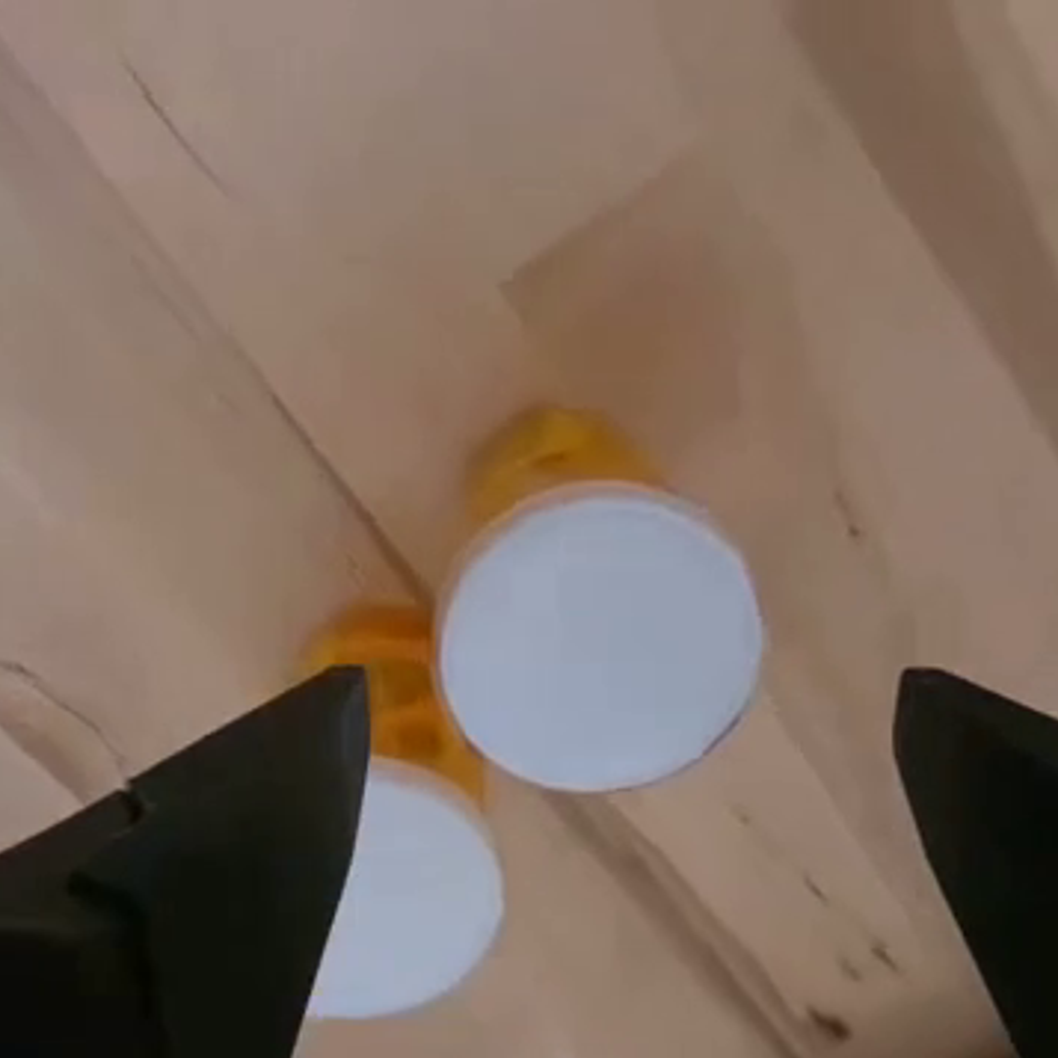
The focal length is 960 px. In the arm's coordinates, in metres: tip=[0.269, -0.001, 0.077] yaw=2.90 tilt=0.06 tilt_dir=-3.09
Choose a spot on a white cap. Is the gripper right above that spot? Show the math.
White cap: at (603, 626)
Going straight down, the gripper lands at: (624, 620)
Offset right in the picture ≈ -0.003 m
Offset up in the picture ≈ -0.001 m
Picture right, in the arm's axes = (cos(yaw), sin(yaw)) = (cos(2.90), sin(2.90)) = (-0.971, 0.239)
Picture up, in the arm's axes = (-sin(yaw), cos(yaw)) = (-0.239, -0.971)
Move = offset right × picture right + offset up × picture up = -0.003 × (-0.971, 0.239) + (-0.001) × (-0.239, -0.971) = (0.003, 0.000) m
Goal = tip + move = (0.269, -0.001) + (0.003, 0.000) = (0.272, -0.001) m
Distance to move = √(0.003² + 0.000²) = 0.003 m
Lined up (within 0.02 m)? 0.003 < 0.02, so yes
